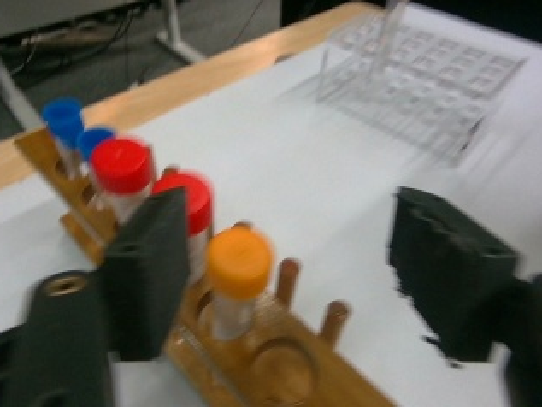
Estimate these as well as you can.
Query: Moving the red cap @ column 122, row 168 toward the orange-capped tube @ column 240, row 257: is that a move to the left or to the right in this view?
Result: Right
Query: Would you say the orange-capped tube is narrower than 1.4 inches? Answer yes or no.
Result: Yes
Query: vertically in the picture, does the red cap @ column 122, row 168 go down or up to reach the orange-capped tube?
Result: Down
Query: Does the red cap @ column 122, row 168 span more than 2 inches in width? Answer yes or no.
Result: No
